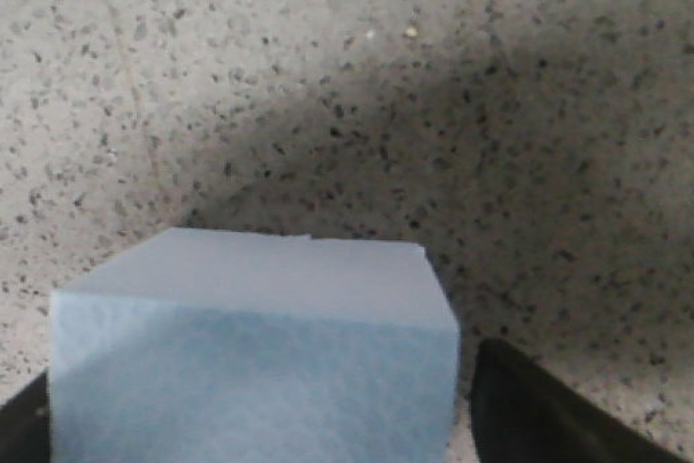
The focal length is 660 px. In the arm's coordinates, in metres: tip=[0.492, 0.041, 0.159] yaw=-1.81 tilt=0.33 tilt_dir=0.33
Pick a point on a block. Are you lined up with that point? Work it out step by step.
Block: at (254, 411)
Where the gripper would land: (292, 400)
Gap right in the image ≈ -0.002 m
Gap up in the image ≈ 0.006 m
Image right, in the arm's axes = (cos(yaw), sin(yaw)) = (cos(-1.81), sin(-1.81)) = (-0.237, -0.972)
Image up, in the arm's axes = (-sin(yaw), cos(yaw)) = (0.972, -0.237)
Move = gap right × image right + gap up × image up = -0.002 × (-0.237, -0.972) + 0.006 × (0.972, -0.237) = (0.006, 0.001) m
Goal = tip + move = (0.492, 0.041) + (0.006, 0.001) = (0.498, 0.042) m
Distance to move = √(0.006² + 0.001²) = 0.006 m
Lined up (within 0.02 m)? 0.006 < 0.02, so yes
